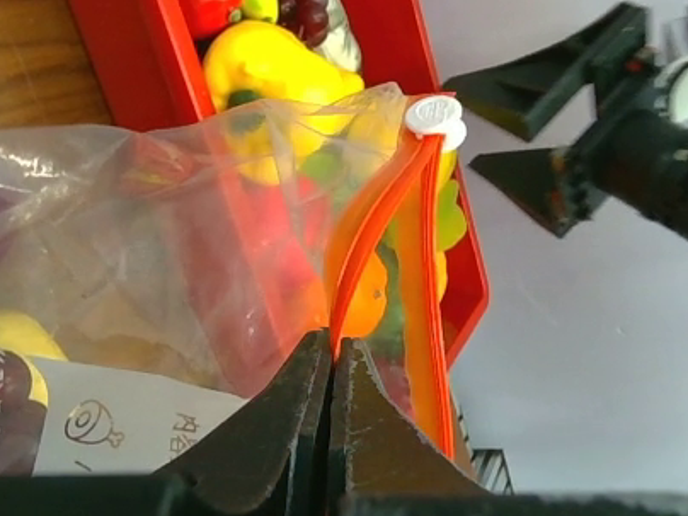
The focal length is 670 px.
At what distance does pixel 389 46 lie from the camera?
53.4 cm

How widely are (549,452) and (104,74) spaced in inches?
25.32

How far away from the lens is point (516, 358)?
0.727 metres

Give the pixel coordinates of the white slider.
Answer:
(435, 120)

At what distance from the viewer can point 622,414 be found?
2.304ft

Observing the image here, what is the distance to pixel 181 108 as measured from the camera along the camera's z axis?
307 mm

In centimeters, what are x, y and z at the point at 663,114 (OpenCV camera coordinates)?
(19.8, -8.9, 39.9)

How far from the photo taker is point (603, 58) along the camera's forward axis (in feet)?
1.201

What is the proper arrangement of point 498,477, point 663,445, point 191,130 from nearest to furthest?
point 191,130
point 663,445
point 498,477

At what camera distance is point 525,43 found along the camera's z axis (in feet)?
1.895

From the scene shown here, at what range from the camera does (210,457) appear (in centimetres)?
8.1

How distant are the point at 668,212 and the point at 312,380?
0.320 meters

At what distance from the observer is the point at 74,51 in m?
0.342

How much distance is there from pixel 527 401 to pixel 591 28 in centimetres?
47.9

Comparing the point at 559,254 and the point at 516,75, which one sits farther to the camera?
the point at 559,254

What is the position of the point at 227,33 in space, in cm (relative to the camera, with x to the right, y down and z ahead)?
(-5.5, -10.6, 31.2)

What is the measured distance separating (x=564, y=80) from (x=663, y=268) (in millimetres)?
321
